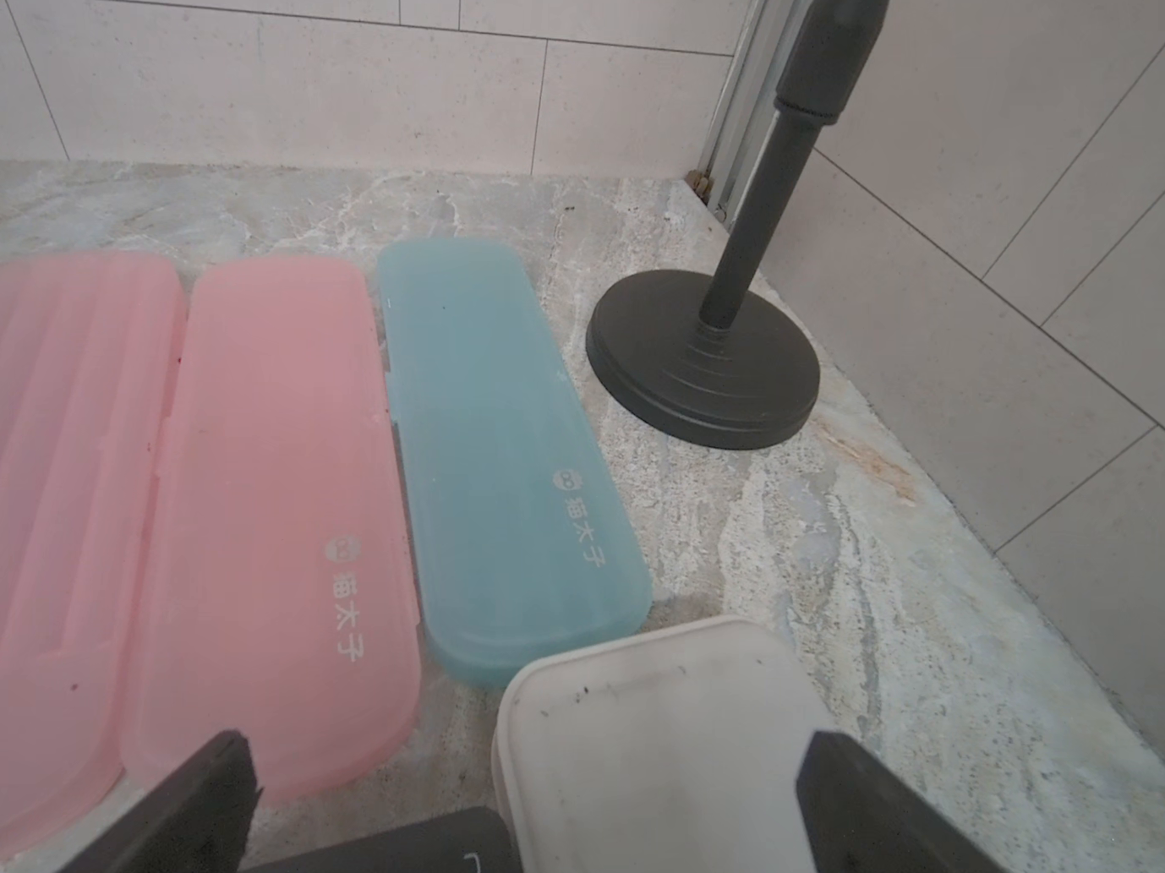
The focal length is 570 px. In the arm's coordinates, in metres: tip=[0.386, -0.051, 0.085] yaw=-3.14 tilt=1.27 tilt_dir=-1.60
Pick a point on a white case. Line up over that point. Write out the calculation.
White case: at (649, 755)
Spot straight below the gripper: (503, 841)
Error right in the image ~ 0.039 m
Error up in the image ~ 0.021 m
Image right, in the arm's axes = (cos(yaw), sin(yaw)) = (cos(-3.14), sin(-3.14)) = (-1.000, -0.002)
Image up, in the arm's axes = (-sin(yaw), cos(yaw)) = (0.002, -1.000)
Move = error right * image right + error up * image up = 0.039 * (-1.000, -0.002) + 0.021 * (0.002, -1.000) = (-0.039, -0.021) m
New position = tip + move = (0.386, -0.051) + (-0.039, -0.021) = (0.347, -0.072) m
Distance to move = sqrt((-0.039)**2 + (-0.021)**2) = 0.044 m
Lined up before the move (within 0.02 m)? 0.044 >= 0.02, so no
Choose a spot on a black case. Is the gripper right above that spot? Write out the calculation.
Black case: at (388, 861)
Spot straight below the gripper: (503, 841)
Error right in the image ~ -0.026 m
Error up in the image ~ -0.005 m
Image right, in the arm's axes = (cos(yaw), sin(yaw)) = (cos(-3.14), sin(-3.14)) = (-1.000, -0.002)
Image up, in the arm's axes = (-sin(yaw), cos(yaw)) = (0.002, -1.000)
Move = error right * image right + error up * image up = -0.026 * (-1.000, -0.002) + (-0.005) * (0.002, -1.000) = (0.026, 0.005) m
New position = tip + move = (0.386, -0.051) + (0.026, 0.005) = (0.412, -0.046) m
Distance to move = sqrt(0.026**2 + 0.005**2) = 0.026 m
Lined up (within 0.02 m)? 0.026 >= 0.02, so no
